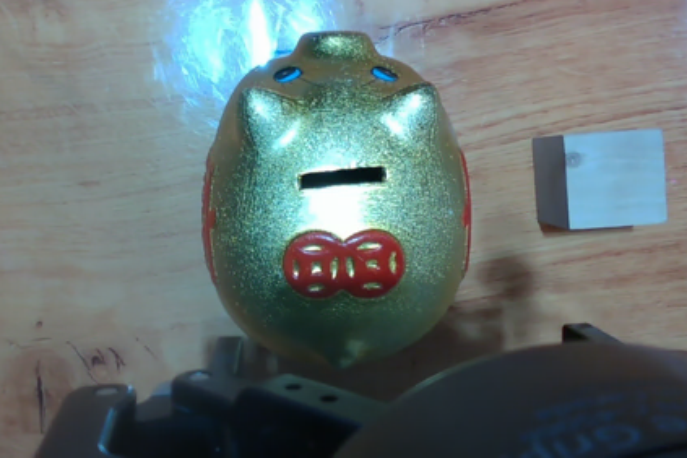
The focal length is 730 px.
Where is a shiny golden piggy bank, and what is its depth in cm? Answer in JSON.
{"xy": [337, 189], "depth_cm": 30.8}
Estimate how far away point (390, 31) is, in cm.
42.4
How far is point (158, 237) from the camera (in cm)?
42.7
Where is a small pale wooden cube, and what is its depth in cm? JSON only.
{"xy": [601, 179], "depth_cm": 37.6}
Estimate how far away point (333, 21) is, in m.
0.424
